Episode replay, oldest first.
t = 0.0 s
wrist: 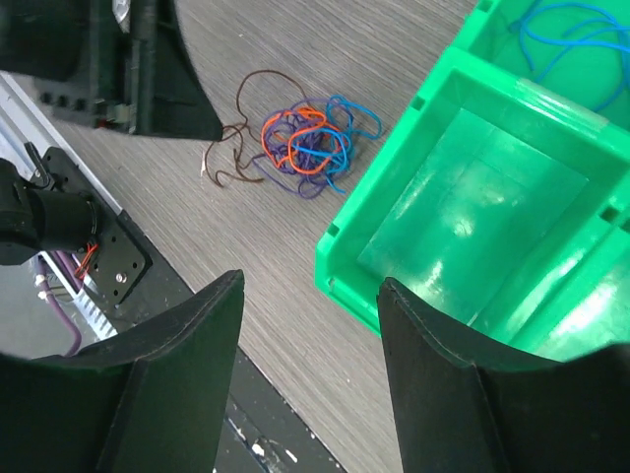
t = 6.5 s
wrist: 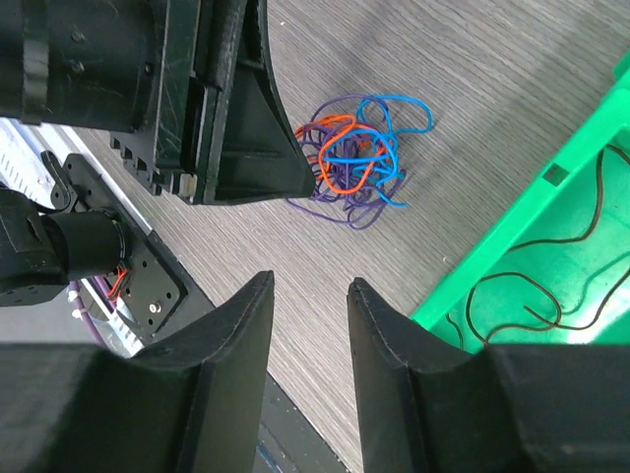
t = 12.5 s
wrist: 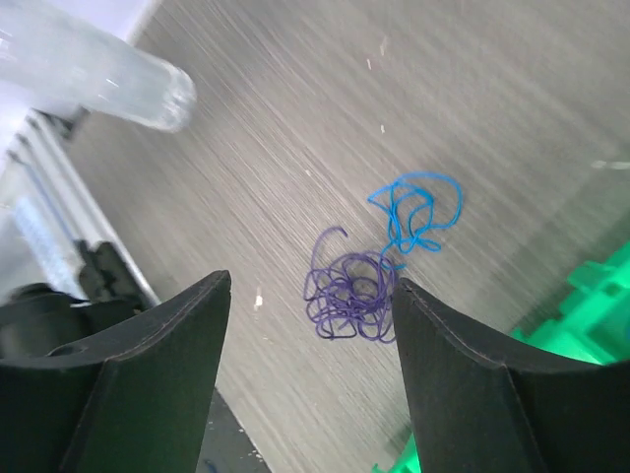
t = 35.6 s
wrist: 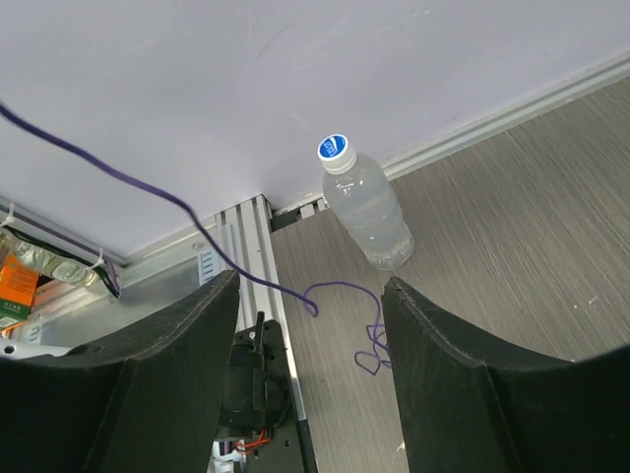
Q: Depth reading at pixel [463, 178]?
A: ~51 cm
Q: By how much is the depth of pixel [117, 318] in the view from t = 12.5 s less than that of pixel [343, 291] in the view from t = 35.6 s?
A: 12 cm
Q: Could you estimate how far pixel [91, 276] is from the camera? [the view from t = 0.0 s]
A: ~42 cm
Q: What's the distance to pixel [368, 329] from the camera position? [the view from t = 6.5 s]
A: ~9 cm
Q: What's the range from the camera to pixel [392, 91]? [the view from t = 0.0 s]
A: ~31 cm
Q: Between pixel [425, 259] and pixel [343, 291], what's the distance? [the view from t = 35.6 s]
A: ~11 cm
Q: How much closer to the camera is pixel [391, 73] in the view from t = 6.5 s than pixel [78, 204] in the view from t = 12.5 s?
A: 21 cm
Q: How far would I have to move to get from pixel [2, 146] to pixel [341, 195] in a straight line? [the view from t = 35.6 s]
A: ~41 cm
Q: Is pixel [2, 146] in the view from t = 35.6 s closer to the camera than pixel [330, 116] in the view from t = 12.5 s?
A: no
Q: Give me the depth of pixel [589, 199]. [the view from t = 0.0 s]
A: ~22 cm
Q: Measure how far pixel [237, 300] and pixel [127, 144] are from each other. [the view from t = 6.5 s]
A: ~10 cm
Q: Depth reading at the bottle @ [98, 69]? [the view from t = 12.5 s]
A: ~30 cm
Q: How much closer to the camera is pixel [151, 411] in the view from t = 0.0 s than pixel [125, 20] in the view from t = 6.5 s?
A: 6 cm
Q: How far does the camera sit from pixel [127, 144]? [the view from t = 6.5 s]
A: ~17 cm
